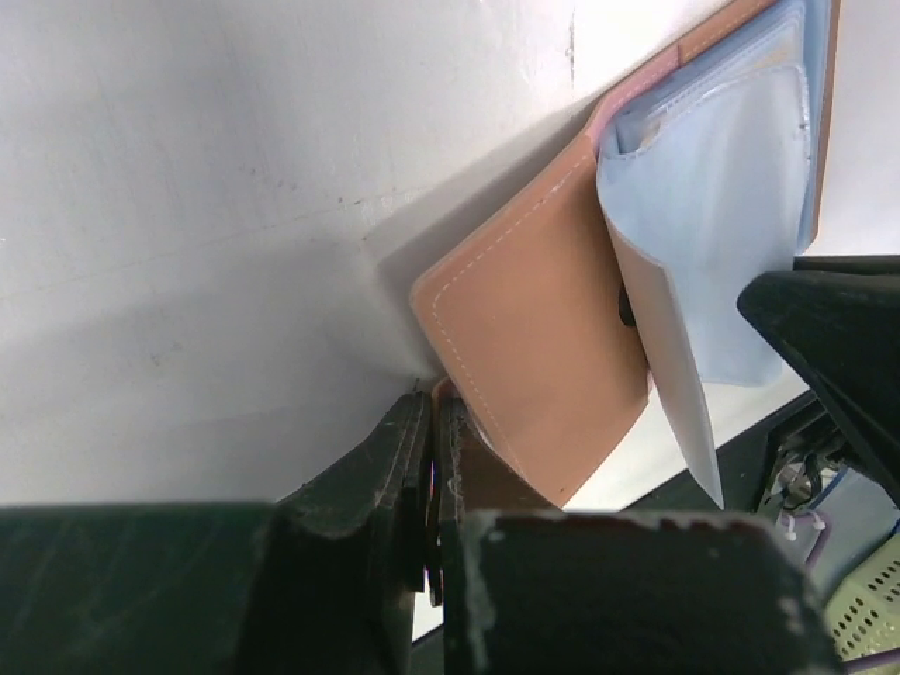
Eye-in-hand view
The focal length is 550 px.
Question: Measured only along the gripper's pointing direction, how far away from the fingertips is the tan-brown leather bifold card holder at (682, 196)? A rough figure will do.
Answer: approximately 3 centimetres

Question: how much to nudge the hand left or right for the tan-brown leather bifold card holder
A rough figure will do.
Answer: 6 centimetres to the right

